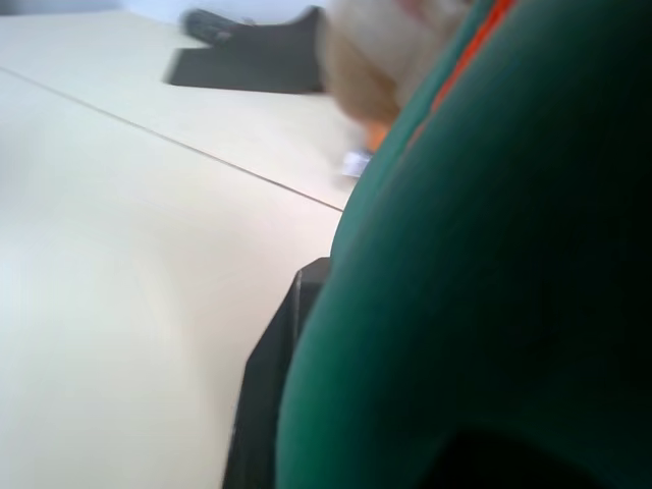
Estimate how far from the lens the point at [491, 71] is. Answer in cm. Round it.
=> 6
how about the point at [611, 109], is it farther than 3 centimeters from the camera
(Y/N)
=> Y
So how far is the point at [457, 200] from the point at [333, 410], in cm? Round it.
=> 4
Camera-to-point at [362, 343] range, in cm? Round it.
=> 6
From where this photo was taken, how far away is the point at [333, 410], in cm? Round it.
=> 6
